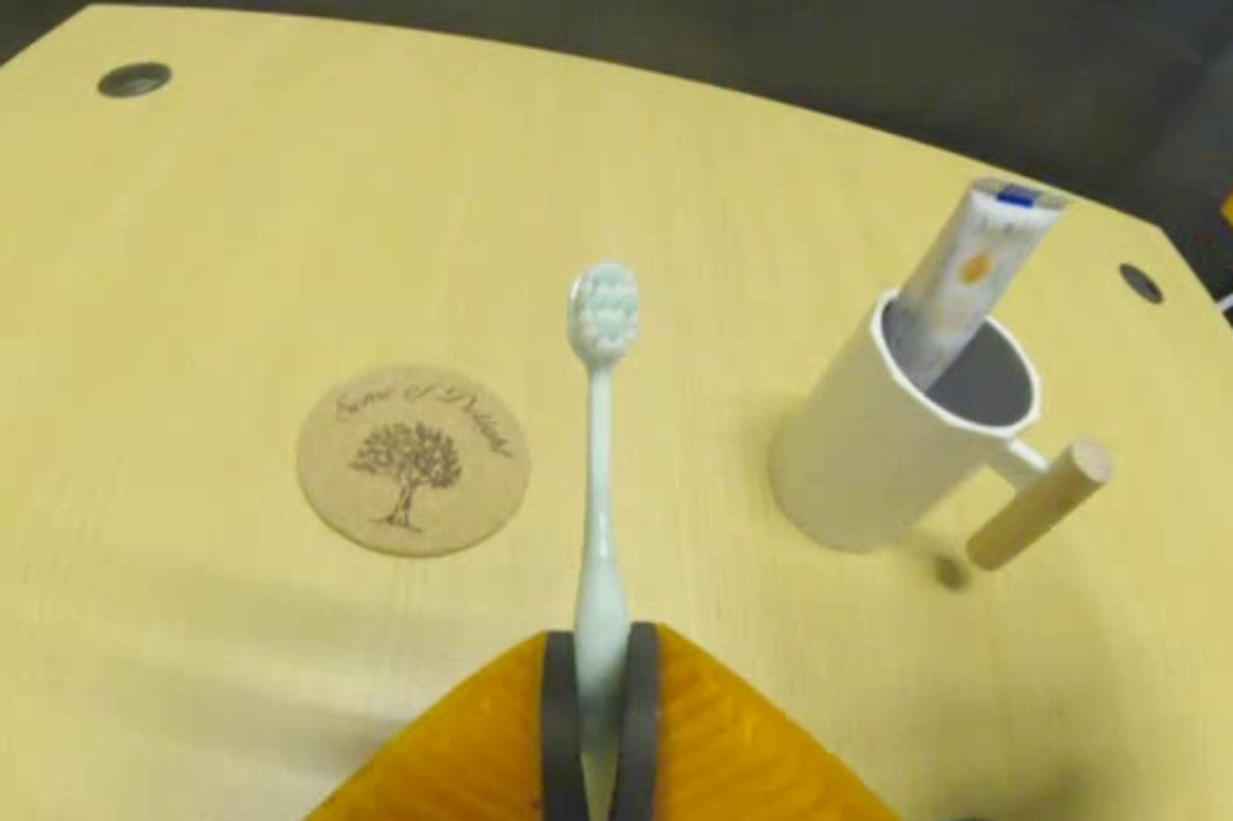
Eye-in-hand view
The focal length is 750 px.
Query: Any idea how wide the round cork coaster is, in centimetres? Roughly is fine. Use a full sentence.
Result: In reality, the round cork coaster is 11 centimetres wide.
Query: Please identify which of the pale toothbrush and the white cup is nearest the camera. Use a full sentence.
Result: Checking the pale toothbrush against the white cup, the one with less depth is the pale toothbrush.
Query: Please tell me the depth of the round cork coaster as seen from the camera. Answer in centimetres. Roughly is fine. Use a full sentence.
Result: The round cork coaster lies at roughly 34 centimetres from the camera.
